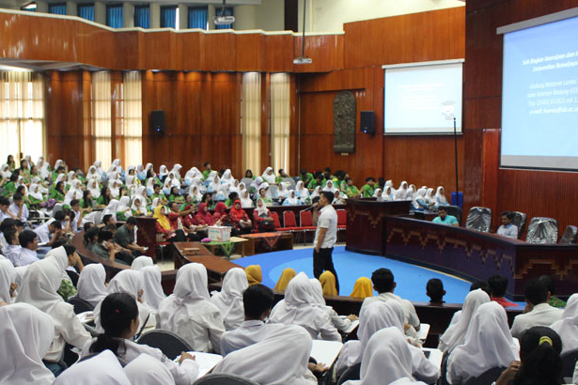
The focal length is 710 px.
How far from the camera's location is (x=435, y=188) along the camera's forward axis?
59.0ft

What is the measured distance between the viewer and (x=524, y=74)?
38.6 ft

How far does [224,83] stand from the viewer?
20.7 metres

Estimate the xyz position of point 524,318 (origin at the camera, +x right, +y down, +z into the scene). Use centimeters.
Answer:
(154, 83, 478)

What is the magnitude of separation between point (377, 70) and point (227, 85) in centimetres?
435

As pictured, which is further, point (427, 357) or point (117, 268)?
point (117, 268)

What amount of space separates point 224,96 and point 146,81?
2327 mm

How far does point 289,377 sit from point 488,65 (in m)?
10.7

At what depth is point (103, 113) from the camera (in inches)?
777

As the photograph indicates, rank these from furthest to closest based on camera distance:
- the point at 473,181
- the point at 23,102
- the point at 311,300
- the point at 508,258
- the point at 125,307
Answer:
the point at 23,102, the point at 473,181, the point at 508,258, the point at 311,300, the point at 125,307

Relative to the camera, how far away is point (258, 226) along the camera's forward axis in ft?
43.5

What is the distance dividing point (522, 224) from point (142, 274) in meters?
6.74

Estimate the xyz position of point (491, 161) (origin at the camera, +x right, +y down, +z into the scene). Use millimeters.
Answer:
(3497, -539, 12785)

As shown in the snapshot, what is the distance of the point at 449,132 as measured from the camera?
17476 mm

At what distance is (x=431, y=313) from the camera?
624 centimetres

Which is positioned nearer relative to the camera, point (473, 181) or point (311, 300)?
point (311, 300)

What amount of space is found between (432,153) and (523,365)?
15365mm

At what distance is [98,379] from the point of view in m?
1.71

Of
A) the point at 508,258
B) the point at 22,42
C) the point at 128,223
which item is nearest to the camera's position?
the point at 508,258

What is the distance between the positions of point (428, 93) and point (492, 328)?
49.1 ft

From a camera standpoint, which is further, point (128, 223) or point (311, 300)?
point (128, 223)

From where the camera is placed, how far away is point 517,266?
8552 millimetres

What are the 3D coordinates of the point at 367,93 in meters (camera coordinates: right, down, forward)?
(2.11, -2.68, 19.65)
